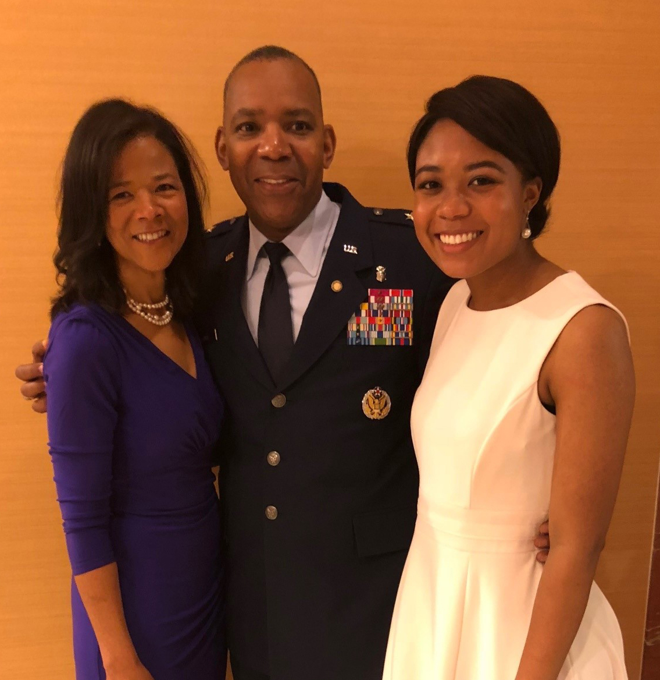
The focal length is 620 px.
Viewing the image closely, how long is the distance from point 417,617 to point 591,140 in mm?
1289

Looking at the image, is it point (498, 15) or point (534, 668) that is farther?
point (498, 15)

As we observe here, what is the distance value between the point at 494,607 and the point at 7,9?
1.66 meters

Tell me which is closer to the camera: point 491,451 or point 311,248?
point 491,451

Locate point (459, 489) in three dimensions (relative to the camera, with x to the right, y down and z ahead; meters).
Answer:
(0.22, 0.26, 1.05)

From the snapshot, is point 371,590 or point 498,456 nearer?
point 498,456

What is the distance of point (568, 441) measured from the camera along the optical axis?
3.00 ft

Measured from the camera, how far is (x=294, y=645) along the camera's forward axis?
1.32 meters

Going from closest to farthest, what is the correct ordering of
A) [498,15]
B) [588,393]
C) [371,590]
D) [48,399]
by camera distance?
[588,393], [48,399], [371,590], [498,15]

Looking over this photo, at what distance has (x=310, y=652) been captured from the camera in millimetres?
1312

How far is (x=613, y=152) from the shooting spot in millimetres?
1669

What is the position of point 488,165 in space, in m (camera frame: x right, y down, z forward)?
(0.26, -0.28, 1.01)

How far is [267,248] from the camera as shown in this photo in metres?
1.38

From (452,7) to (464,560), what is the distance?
1318 mm

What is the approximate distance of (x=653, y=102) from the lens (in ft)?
5.45

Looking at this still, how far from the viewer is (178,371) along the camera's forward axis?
49.9 inches

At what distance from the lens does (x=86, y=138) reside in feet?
3.82

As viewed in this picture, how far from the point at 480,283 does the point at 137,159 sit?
0.69 metres

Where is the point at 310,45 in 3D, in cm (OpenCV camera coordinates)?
(-5, -73, 154)

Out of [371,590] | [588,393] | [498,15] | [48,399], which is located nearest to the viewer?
[588,393]

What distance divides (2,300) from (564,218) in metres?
1.51

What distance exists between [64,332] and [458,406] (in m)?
0.73

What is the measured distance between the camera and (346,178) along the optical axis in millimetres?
1649
